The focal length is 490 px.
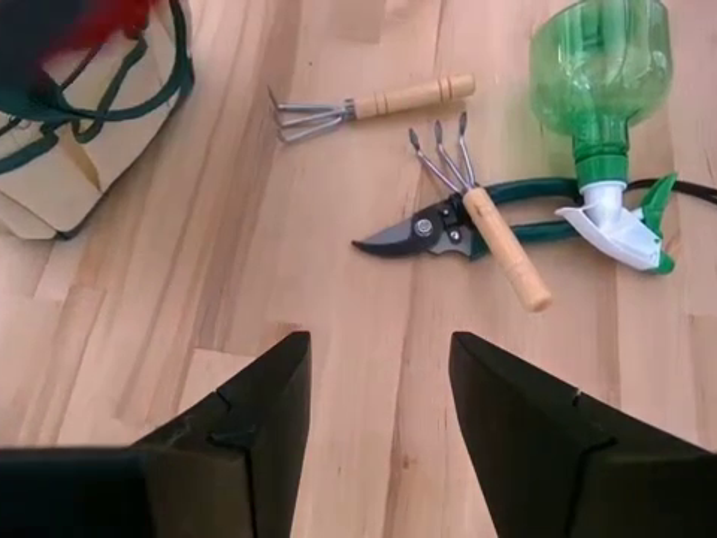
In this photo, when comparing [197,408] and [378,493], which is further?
[378,493]

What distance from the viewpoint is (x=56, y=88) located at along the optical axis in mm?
227

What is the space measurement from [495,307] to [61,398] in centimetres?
28.6

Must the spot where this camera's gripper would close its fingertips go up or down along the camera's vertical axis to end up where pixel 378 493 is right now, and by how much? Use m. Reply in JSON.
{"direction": "down", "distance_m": 0.112}

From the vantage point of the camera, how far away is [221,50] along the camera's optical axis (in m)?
0.40

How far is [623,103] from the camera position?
1.022ft

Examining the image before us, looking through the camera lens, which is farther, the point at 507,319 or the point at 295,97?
the point at 295,97

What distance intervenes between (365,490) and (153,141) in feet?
0.96

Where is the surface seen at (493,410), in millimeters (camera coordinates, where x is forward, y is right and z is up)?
(83, 23, -24)

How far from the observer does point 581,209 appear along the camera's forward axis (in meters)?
0.31

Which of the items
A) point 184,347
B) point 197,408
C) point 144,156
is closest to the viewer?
point 197,408

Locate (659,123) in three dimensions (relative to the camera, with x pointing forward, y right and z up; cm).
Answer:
(37.8, 23.0, 11.2)

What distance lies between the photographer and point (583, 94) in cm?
31.5

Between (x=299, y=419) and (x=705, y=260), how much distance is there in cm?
35.3

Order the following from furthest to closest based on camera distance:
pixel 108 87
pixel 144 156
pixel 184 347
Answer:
pixel 144 156
pixel 184 347
pixel 108 87

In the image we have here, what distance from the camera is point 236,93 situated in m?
0.38

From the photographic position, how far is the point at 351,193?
13.85 inches

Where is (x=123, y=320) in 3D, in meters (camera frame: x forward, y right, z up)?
(0.316, -0.158, -0.035)

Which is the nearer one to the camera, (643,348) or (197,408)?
(197,408)

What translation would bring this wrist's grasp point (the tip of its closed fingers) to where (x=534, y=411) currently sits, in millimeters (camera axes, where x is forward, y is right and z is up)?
(-41, 19, 0)

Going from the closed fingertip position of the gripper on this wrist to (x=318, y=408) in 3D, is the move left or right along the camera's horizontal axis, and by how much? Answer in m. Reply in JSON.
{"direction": "left", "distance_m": 0.031}

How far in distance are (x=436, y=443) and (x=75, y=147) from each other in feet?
0.90

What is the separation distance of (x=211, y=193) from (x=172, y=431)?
308 mm

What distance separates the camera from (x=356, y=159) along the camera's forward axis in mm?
362

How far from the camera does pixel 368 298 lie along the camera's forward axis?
1.065 ft

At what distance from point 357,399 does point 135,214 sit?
20.6 cm

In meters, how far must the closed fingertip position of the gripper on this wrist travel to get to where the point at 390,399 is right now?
0.20
